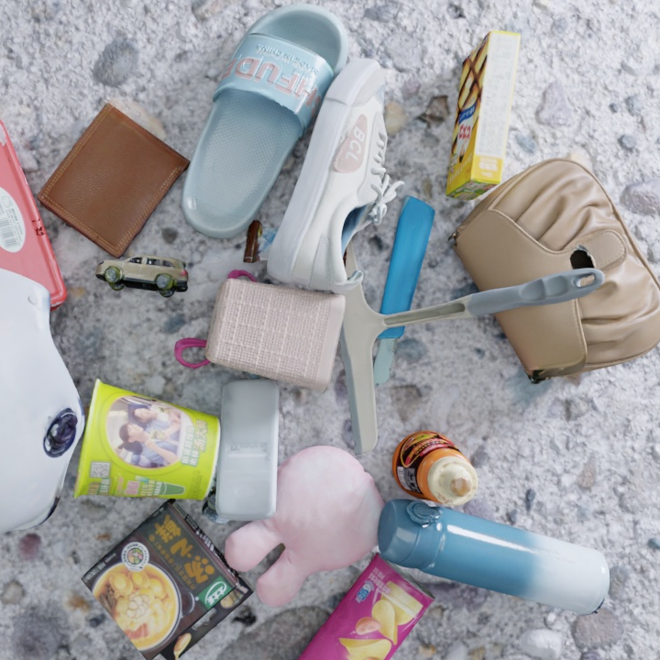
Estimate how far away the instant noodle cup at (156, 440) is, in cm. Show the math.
Edges: (81, 443), (219, 443)
True span ~ 13.0 cm
Apparent span = 219 - 81 = 138 px
Focal length ~ 840 px
Depth = focal length * true span / apparent span = 840 * 13.0 / 138 = 79.1 cm
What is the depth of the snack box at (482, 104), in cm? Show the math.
Edges: (494, 30), (472, 199)
True span ~ 16.3 cm
Apparent span = sqrt((494 - 472)**2 + (199 - 30)**2) = 170 px
Depth = focal length * true span / apparent span = 840 * 16.3 / 170 = 80.5 cm
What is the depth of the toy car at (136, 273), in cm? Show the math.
Edges: (96, 268), (187, 280)
True span ~ 9.0 cm
Apparent span = sqrt((187 - 96)**2 + (280 - 268)**2) = 92 px
Depth = focal length * true span / apparent span = 840 * 9.0 / 92 = 82.2 cm
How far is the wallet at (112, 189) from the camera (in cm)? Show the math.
Edges: (146, 128), (73, 228)
True span ~ 12.1 cm
Apparent span = sqrt((146 - 73)**2 + (228 - 128)**2) = 124 px
Depth = focal length * true span / apparent span = 840 * 12.1 / 124 = 82.0 cm
